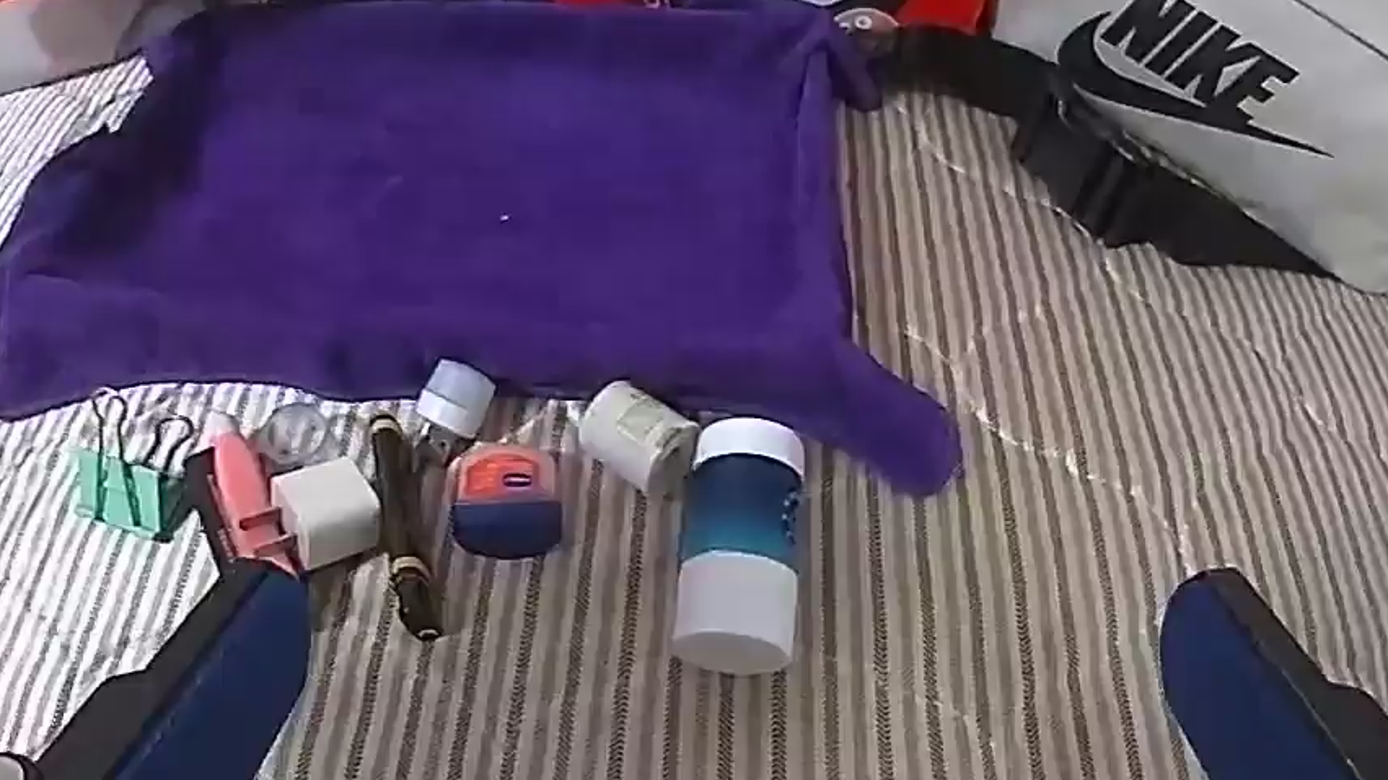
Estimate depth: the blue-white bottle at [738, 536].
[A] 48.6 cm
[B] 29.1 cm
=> B
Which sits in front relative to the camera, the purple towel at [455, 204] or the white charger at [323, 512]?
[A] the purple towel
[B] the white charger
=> B
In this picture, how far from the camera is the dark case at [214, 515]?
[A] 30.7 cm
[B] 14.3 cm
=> A
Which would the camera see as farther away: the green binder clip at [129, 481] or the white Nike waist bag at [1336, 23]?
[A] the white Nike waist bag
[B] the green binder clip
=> A
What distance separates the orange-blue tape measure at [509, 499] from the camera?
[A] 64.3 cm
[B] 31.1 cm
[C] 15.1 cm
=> B
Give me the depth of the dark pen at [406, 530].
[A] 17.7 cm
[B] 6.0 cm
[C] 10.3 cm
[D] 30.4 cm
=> D
